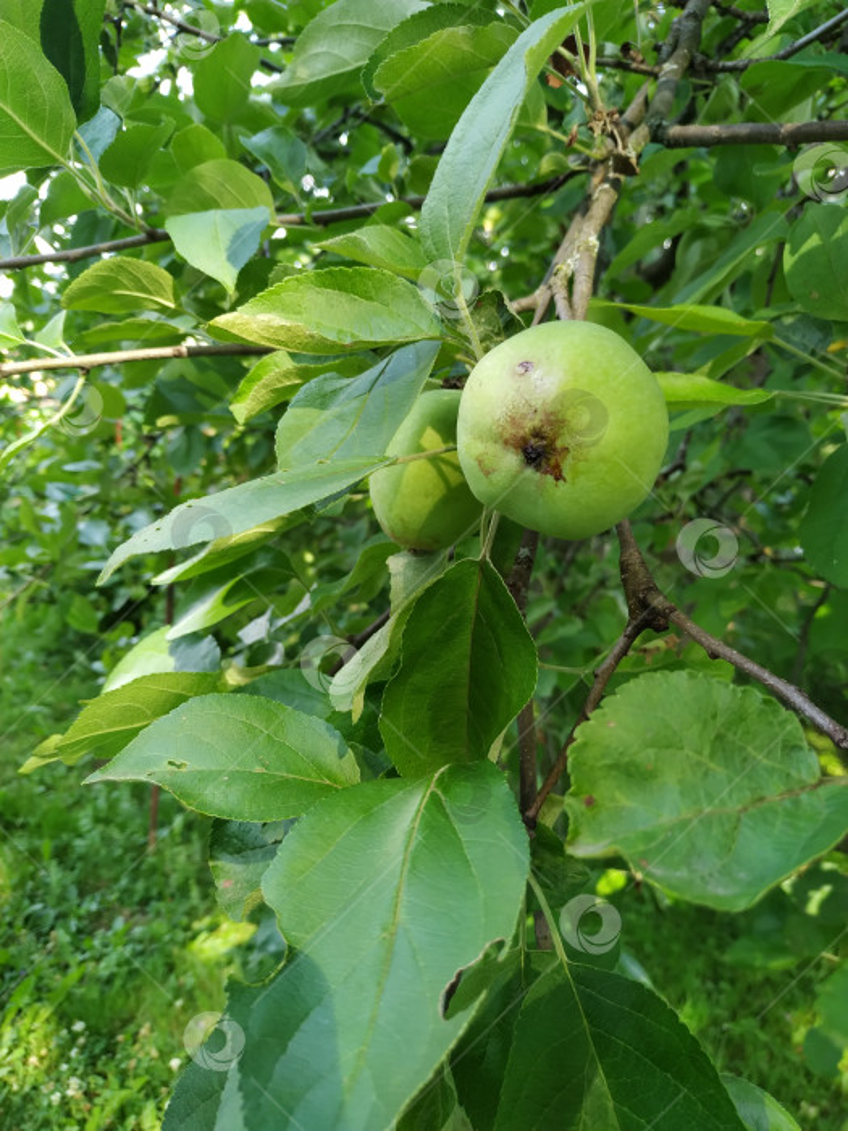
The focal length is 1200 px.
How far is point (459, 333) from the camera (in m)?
0.350
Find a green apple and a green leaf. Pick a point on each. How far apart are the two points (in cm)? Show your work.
Green apple: at (562, 428), depth ≈ 30.6 cm
Green leaf: at (241, 509), depth ≈ 28.1 cm
Difference in the image plane ≈ 8.1 cm
Depth difference = 30.6 - 28.1 = 2.5 cm
Straight-line distance = √(difference in the image plane² + depth difference²) = √(8.1² + 2.5²) = 8.5 cm
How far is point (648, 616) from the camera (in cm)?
31.7
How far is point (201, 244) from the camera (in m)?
0.431
